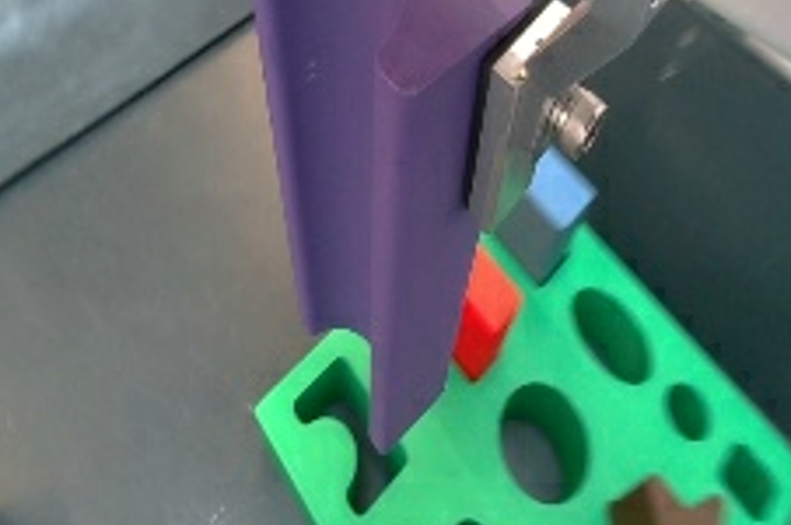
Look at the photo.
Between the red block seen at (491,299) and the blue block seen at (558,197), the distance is 7.0 cm.
